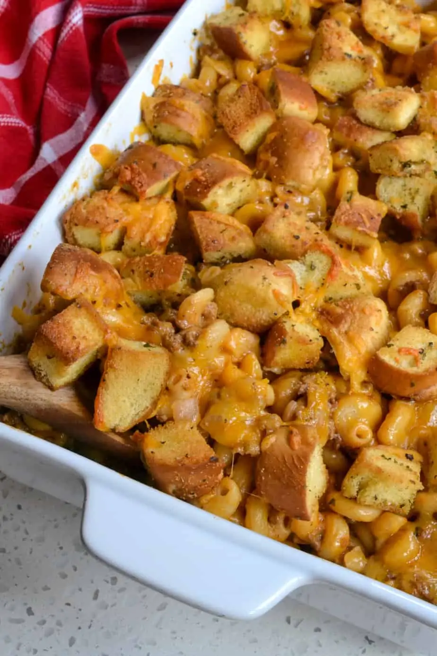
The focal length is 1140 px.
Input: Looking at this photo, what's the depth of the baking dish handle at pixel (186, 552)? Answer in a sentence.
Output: The baking dish handle at pixel (186, 552) sits about 0.447 meters away.
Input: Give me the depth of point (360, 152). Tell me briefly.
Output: About 0.581 meters from the camera.
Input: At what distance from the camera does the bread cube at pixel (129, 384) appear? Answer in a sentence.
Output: That's 0.488 meters.
